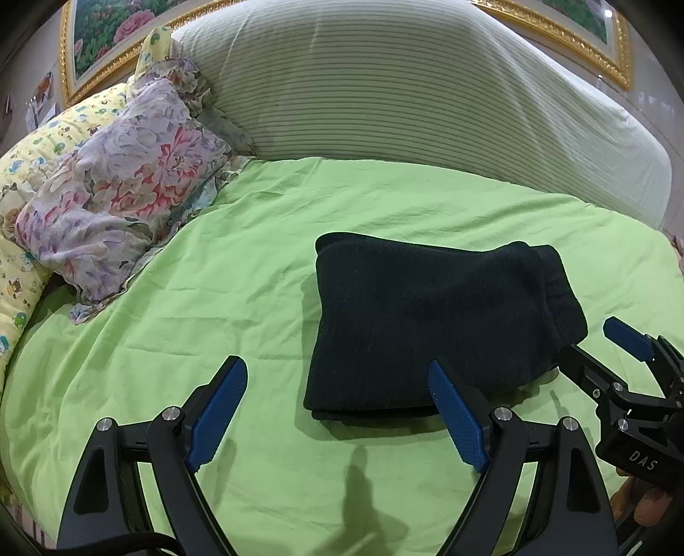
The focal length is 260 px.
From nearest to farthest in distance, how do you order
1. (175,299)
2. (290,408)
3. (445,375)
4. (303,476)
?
(445,375) < (303,476) < (290,408) < (175,299)

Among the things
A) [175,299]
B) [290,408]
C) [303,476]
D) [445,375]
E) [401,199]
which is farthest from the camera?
[401,199]

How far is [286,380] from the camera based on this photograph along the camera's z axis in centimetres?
21.0

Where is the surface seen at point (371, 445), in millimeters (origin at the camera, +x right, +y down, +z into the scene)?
(26, 117, 170)

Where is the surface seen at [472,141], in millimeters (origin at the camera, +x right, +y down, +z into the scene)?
(241, -258, 374)

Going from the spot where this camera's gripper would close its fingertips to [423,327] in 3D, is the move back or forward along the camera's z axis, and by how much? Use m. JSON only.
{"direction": "forward", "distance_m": 0.050}

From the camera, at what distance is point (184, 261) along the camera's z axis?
302 millimetres

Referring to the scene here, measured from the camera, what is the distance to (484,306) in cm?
18.3

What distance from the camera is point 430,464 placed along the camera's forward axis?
0.513 ft

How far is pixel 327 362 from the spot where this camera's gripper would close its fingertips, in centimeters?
4.3

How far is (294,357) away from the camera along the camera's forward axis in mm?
226

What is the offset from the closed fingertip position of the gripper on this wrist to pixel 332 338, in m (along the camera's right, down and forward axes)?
(-0.002, 0.000, 0.046)

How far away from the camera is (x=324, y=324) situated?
187 mm

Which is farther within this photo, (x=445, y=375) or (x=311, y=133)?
(x=311, y=133)

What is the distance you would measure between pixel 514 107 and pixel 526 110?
3.0cm

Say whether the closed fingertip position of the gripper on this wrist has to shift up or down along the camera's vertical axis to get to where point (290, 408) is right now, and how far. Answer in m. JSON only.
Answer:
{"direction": "down", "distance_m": 0.061}

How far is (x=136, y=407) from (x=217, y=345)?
0.354 ft

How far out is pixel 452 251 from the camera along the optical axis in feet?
0.743

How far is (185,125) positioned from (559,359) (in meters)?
0.578

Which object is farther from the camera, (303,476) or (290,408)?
(290,408)

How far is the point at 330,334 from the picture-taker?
0.587 ft

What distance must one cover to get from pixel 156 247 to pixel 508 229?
1.756ft

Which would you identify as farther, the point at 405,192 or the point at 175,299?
the point at 405,192

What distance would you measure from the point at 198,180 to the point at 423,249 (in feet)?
1.240

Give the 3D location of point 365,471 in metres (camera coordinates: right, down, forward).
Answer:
(0.021, 0.133, 0.156)

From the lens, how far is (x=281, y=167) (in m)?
0.421

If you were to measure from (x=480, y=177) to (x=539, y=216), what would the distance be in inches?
5.09
